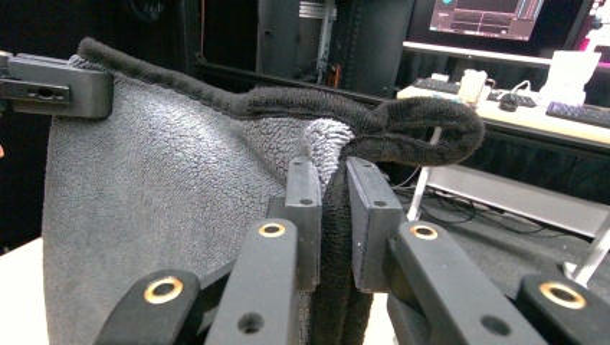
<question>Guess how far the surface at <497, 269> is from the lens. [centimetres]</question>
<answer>The depth is 141.1 centimetres.</answer>
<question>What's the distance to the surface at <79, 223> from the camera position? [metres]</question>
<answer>The camera is 0.170 metres from the surface at <79, 223>.</answer>
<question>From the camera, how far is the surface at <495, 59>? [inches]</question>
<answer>Its depth is about 49.9 inches.</answer>
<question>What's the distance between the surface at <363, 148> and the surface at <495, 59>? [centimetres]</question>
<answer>146.4 centimetres</answer>
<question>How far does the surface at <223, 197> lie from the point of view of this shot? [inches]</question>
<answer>Around 4.5 inches.</answer>
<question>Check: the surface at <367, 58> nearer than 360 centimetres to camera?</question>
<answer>yes</answer>
